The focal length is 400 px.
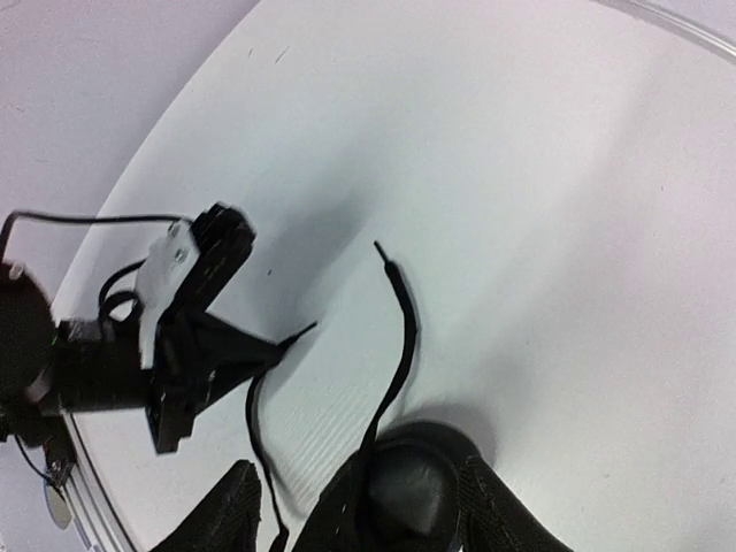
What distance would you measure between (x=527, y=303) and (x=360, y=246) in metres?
0.123

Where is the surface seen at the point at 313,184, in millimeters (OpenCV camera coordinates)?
(-38, -76, 321)

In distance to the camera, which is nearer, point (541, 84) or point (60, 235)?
point (541, 84)

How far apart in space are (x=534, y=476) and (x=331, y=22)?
0.463 meters

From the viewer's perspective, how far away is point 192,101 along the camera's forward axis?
450 millimetres

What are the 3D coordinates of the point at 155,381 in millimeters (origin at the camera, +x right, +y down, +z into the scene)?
(-113, 58, 194)

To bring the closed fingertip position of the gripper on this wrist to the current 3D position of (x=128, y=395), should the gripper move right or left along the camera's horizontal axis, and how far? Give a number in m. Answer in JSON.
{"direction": "left", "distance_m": 0.134}

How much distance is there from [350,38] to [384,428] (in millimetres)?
364

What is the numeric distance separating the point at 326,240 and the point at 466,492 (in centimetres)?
23.5

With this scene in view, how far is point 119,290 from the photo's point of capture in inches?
15.41

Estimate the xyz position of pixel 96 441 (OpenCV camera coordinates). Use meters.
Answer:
(-0.310, 0.193, 0.368)

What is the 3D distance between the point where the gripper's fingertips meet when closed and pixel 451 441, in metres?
0.116

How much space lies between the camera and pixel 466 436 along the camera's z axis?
0.671ft

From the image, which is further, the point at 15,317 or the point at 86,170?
the point at 86,170

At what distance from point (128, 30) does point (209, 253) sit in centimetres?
43.3

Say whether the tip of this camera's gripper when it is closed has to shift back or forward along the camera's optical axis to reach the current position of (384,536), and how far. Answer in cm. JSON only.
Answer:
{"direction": "forward", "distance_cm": 8.8}

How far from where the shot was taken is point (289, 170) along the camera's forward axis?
0.338m

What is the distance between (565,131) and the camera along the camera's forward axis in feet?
0.796

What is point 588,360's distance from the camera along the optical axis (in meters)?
0.202

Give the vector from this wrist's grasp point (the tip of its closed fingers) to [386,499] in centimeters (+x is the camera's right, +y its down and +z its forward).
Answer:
(1.2, 6.9, 9.6)

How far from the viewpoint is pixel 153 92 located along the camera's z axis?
46.1 cm

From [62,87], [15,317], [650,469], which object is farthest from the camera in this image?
[62,87]

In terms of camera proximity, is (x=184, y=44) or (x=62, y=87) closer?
(x=62, y=87)

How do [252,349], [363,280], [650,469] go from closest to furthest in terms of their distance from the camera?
[650,469] < [252,349] < [363,280]

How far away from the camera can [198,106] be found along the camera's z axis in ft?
1.443

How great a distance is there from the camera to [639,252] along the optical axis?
0.203 meters

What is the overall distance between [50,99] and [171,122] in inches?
6.90
